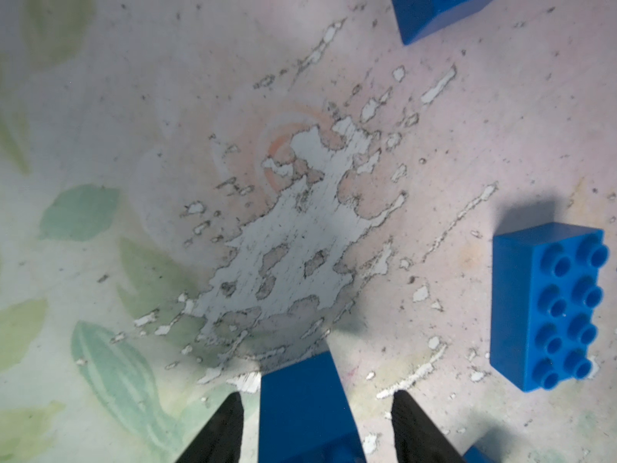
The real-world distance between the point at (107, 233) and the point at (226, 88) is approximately 58 mm.
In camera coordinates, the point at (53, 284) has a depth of 89 mm.
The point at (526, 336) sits 101 mm from the camera.
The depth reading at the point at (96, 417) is 99 mm.
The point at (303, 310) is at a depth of 103 mm.
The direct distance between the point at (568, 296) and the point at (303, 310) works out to 107 mm.
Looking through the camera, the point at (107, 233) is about 88 mm away.
